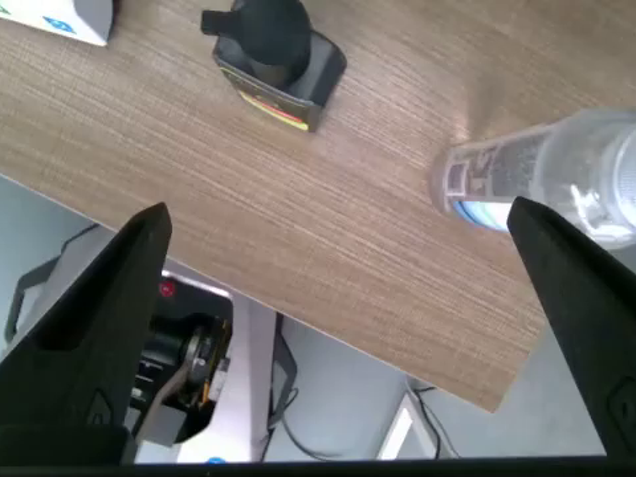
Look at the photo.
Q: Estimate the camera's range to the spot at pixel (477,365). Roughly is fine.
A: About 0.35 m from the camera.
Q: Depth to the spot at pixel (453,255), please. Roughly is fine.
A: I'd estimate 0.34 m.
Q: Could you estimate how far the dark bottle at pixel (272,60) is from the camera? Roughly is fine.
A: Somewhere near 0.18 m.
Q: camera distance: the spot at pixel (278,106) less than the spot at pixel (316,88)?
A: No.
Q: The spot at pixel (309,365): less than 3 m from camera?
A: Yes.
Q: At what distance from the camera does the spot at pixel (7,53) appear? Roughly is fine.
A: That's 0.31 m.
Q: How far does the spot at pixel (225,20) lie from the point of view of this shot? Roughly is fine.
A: Roughly 0.18 m from the viewpoint.
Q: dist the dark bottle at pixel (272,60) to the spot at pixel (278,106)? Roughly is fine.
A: It comes to 0.08 m.
